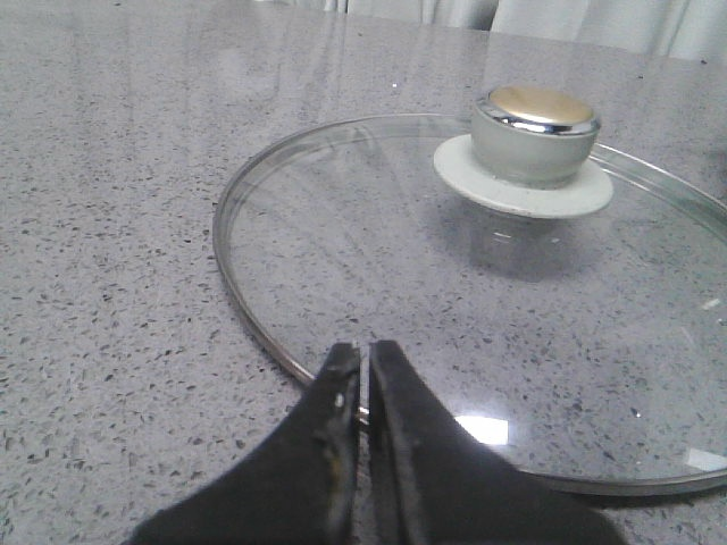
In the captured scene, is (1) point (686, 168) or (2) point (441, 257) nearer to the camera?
(2) point (441, 257)

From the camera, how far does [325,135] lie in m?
0.330

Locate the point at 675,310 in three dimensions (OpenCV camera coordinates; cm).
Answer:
(12.4, 2.4, 22.6)

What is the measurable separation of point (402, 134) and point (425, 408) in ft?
0.911

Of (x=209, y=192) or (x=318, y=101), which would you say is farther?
(x=318, y=101)

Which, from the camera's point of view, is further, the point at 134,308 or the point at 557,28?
the point at 557,28

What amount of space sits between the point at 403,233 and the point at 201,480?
139 mm

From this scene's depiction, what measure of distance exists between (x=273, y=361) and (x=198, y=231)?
0.081m

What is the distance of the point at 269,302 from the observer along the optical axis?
0.204 m

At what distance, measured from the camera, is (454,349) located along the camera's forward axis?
19.4 cm

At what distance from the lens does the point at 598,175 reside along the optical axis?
0.779ft

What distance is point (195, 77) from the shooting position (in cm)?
38.8

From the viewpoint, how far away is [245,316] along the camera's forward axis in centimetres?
19.2

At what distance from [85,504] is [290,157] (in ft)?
0.663

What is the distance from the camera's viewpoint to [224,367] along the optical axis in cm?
17.6

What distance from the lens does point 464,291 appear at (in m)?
0.221

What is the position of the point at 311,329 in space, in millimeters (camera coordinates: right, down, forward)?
(-18, 28, 194)

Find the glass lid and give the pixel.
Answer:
(477,295)
